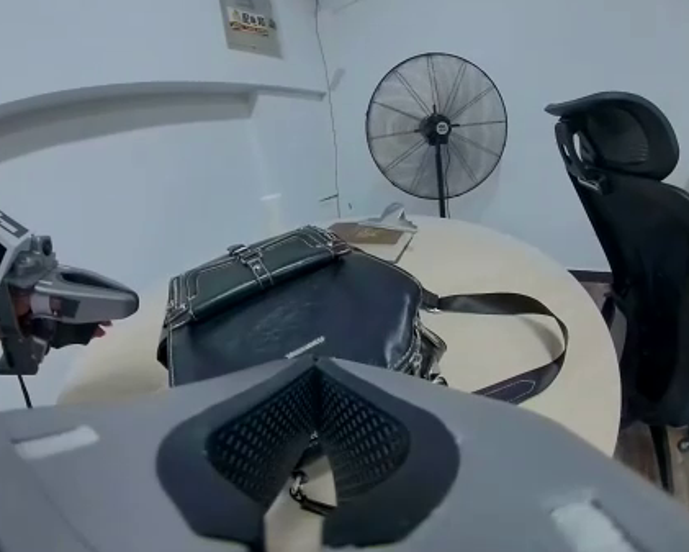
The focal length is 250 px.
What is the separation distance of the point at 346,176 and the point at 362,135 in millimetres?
321

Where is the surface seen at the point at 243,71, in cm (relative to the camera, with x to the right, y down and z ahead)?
(-51.4, -106.0, 95.1)

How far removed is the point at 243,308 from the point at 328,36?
2029 millimetres

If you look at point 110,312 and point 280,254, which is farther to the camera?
point 280,254

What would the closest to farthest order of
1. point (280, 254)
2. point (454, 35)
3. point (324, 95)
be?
point (280, 254)
point (454, 35)
point (324, 95)

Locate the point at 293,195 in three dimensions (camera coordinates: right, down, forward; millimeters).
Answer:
(-327, -521, 1520)

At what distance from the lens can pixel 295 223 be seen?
1.584m

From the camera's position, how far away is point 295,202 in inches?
60.61

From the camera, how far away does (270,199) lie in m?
0.562

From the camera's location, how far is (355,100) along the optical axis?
143.9cm

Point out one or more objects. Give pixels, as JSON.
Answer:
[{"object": "small metal clasp", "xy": [298, 485]}]

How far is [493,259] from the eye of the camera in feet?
1.556

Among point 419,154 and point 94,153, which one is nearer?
point 94,153

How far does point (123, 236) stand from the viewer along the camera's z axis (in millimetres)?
798

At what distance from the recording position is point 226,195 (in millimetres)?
1169

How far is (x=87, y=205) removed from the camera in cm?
64.3

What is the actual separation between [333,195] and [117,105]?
1.459 metres

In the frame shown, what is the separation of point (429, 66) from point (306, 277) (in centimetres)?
134.2
